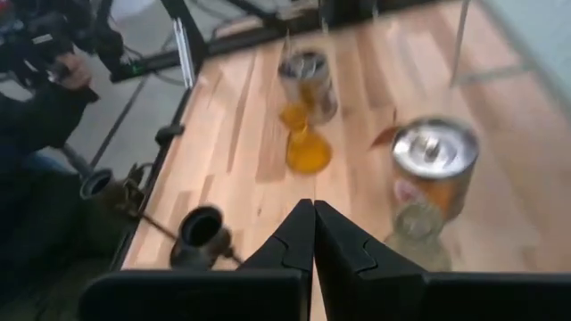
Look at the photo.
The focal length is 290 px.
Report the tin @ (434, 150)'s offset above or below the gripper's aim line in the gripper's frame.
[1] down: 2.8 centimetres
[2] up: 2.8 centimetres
1
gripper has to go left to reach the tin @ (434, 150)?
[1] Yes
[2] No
2
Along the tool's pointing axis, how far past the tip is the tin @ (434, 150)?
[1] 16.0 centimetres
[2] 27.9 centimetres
1
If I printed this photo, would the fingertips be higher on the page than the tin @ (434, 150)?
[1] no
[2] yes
1
